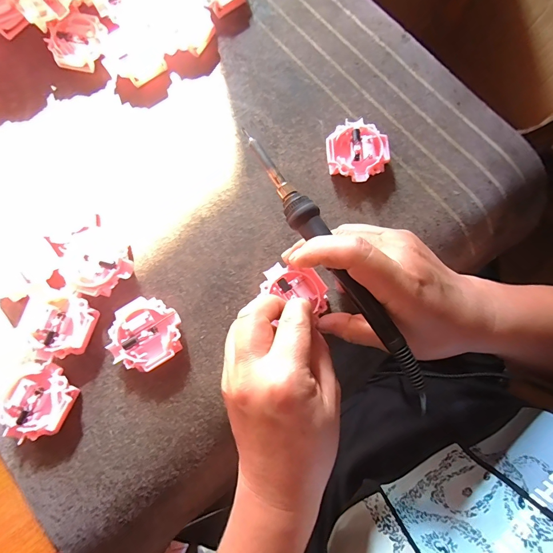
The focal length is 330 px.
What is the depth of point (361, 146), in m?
0.28
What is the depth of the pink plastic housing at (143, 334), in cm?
26.0
